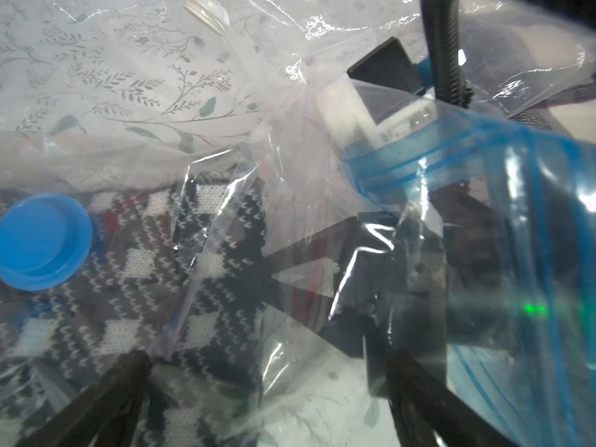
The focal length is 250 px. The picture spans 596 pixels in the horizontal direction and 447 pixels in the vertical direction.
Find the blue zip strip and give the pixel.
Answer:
[415, 162]

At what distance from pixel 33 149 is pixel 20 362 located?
205 mm

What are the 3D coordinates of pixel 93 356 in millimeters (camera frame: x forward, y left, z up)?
(121, 106, -65)

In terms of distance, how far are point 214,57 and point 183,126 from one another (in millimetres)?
106

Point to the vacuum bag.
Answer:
(281,194)

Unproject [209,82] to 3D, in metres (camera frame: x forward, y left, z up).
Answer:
(0.279, 0.103, 0.153)

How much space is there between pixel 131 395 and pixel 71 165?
23.5cm

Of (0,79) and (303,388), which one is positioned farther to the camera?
(0,79)

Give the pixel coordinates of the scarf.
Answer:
(164, 270)

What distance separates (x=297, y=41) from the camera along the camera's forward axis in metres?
0.322

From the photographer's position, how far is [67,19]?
0.951 feet

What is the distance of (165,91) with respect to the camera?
26.6 centimetres

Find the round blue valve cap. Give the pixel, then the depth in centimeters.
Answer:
(41,241), 11.9 centimeters

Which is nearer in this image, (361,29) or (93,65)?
(93,65)

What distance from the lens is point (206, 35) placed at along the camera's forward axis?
308mm

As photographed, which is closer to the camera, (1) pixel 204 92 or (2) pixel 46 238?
(2) pixel 46 238

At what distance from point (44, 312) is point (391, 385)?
171 mm

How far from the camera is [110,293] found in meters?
0.133

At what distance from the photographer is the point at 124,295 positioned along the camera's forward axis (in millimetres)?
135

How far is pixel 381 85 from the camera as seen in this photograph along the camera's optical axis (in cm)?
10.0

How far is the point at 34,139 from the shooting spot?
0.223 meters
